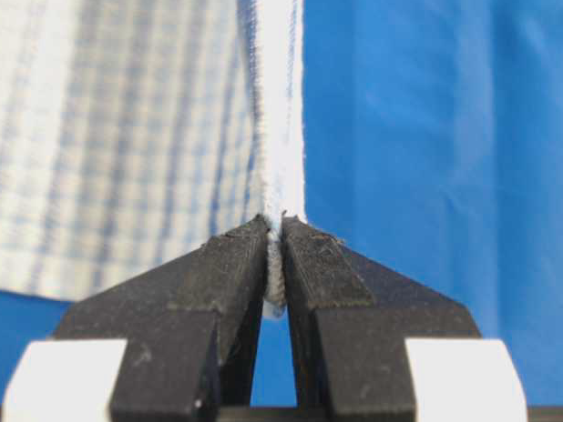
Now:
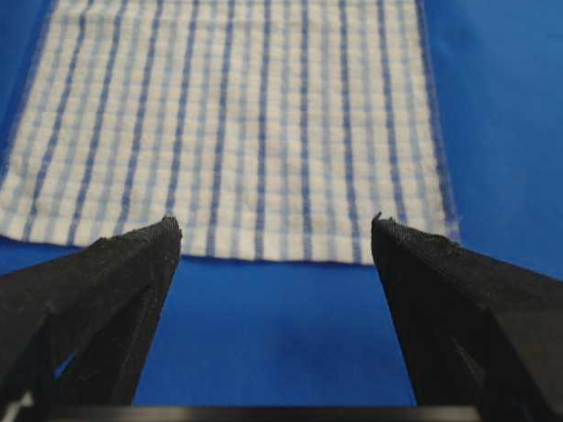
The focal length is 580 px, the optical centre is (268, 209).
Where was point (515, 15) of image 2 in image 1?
out of view
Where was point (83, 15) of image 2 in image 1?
out of view
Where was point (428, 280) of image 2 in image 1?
on the gripper
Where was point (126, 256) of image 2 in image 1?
on the gripper
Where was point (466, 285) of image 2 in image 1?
on the gripper
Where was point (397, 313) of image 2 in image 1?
on the gripper
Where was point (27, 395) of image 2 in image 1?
on the gripper
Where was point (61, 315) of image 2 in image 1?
on the gripper
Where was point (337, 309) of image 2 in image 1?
out of view
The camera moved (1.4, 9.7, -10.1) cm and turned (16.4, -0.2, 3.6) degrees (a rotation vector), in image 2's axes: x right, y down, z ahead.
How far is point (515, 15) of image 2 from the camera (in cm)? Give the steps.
Same point in image 1: out of view, so can't triangulate
Estimated depth ≈ 38.5 cm
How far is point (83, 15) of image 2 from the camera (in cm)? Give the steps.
Same point in image 1: out of view, so can't triangulate
Estimated depth ≈ 40.6 cm
